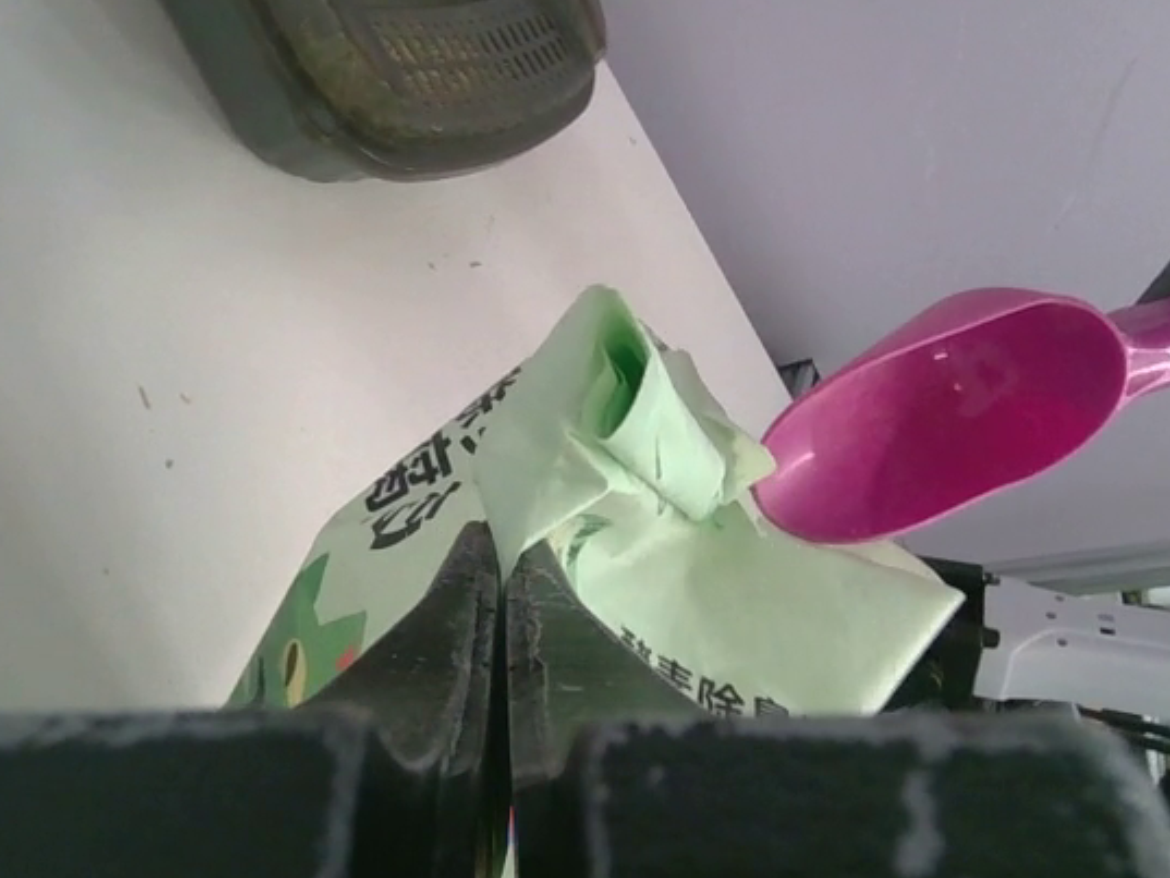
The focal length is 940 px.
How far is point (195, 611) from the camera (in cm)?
34.4
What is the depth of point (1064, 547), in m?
0.903
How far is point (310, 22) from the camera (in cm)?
35.7
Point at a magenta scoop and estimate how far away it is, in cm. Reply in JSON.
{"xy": [968, 404], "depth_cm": 28.0}
